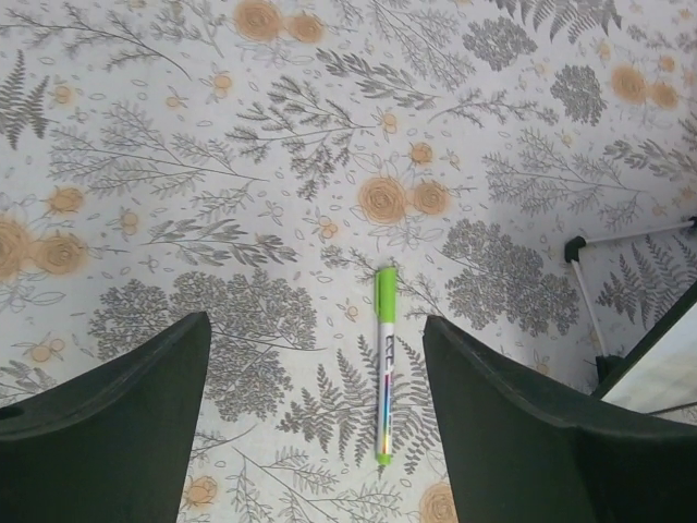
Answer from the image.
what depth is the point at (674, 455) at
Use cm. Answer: Around 4.7cm
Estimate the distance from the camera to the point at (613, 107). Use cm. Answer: Around 45.6cm
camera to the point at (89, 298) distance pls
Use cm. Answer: Around 31.0cm
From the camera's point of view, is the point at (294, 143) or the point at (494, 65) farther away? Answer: The point at (494, 65)
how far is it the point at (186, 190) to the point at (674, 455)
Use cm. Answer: Around 33.8cm
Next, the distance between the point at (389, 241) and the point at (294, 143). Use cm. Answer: Around 10.7cm
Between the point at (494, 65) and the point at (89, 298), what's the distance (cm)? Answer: Around 39.0cm
